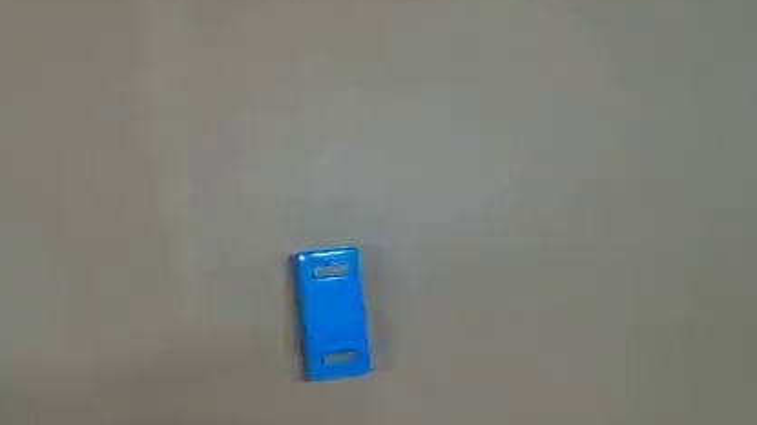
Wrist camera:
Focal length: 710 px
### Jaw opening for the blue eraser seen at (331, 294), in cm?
5.3 cm.

